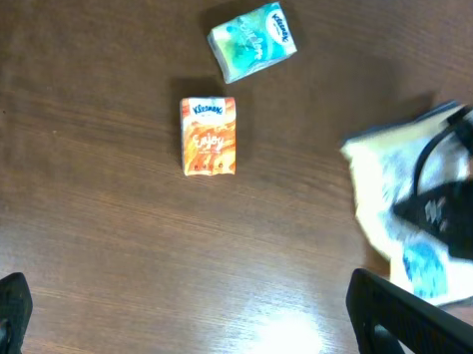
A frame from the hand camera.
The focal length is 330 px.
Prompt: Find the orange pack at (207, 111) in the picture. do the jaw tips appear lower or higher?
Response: Lower.

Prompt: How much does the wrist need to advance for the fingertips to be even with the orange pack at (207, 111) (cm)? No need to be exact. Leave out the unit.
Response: 23

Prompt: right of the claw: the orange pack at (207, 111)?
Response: Yes.

